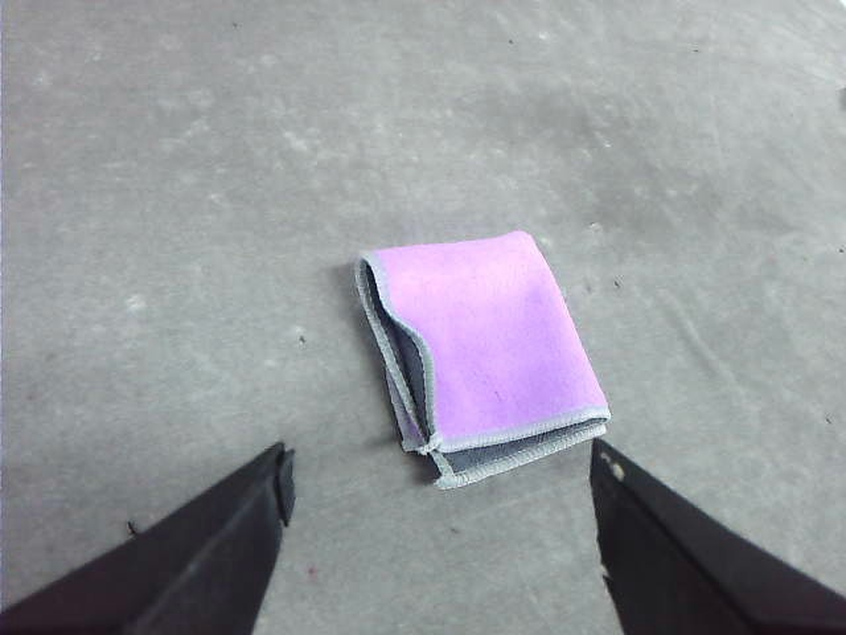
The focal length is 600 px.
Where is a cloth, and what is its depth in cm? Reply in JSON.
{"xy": [495, 389], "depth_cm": 32.3}
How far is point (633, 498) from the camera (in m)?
0.10
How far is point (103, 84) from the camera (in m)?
0.35
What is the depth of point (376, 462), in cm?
29.5
